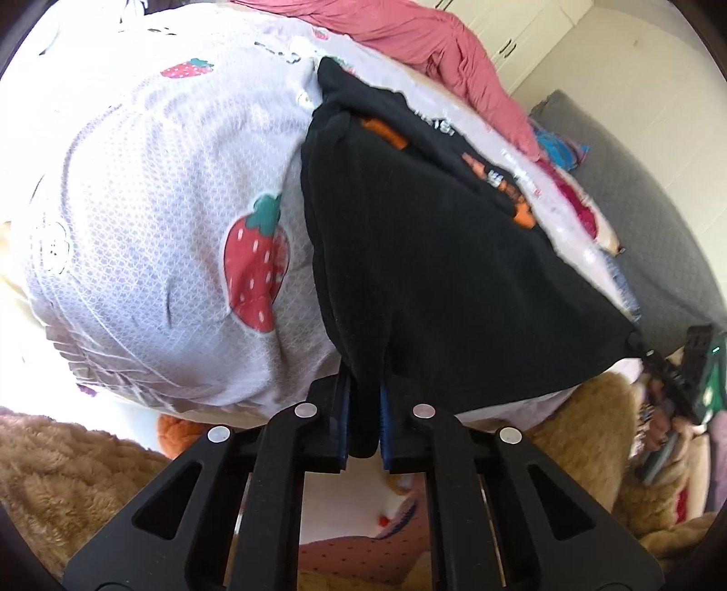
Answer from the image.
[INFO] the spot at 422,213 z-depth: 19 cm
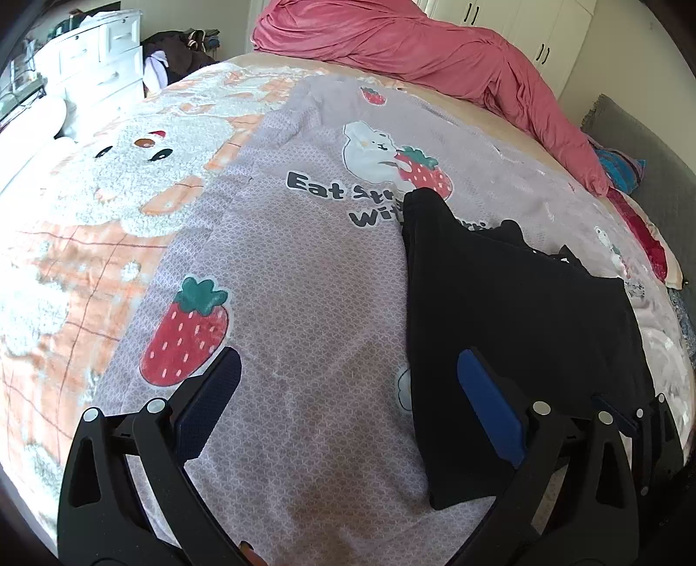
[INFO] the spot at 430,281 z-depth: 18 cm
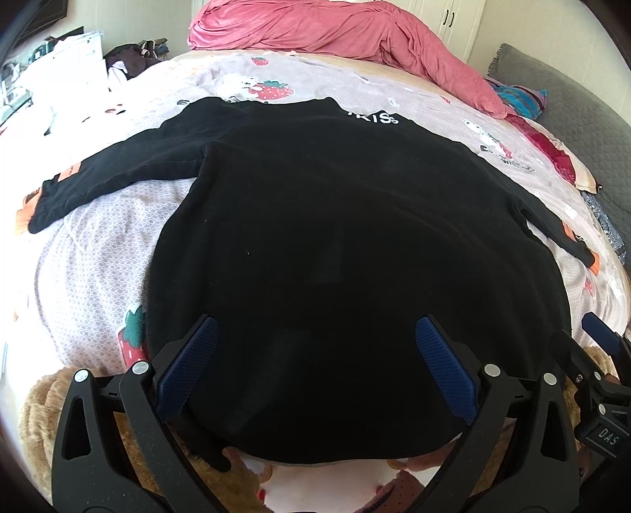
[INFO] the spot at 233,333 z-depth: 12 cm
